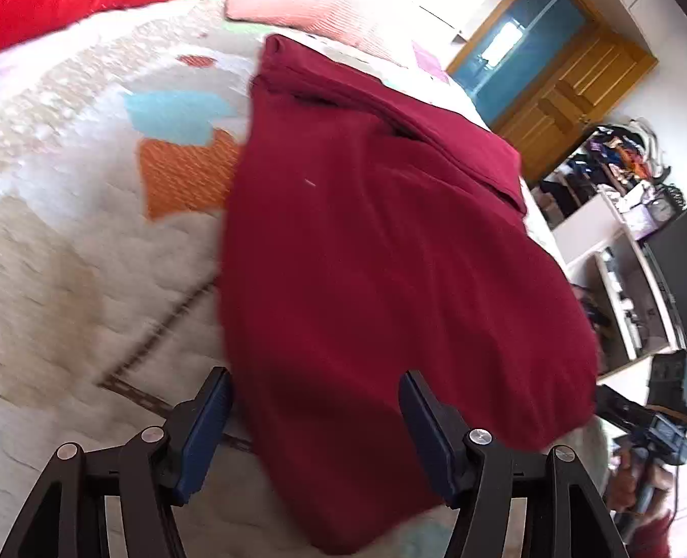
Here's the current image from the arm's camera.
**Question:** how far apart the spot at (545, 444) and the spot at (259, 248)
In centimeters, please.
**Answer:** Around 24 cm

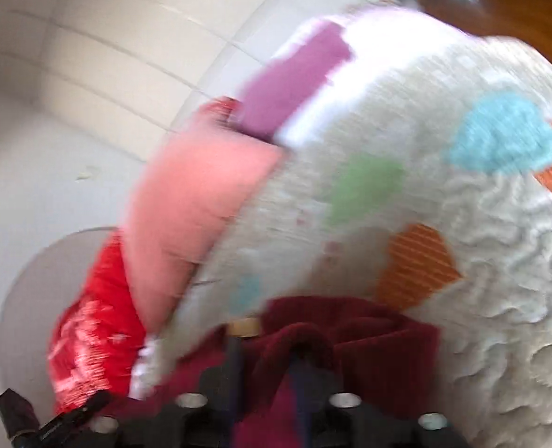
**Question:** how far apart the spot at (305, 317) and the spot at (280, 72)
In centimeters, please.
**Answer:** Around 59 cm

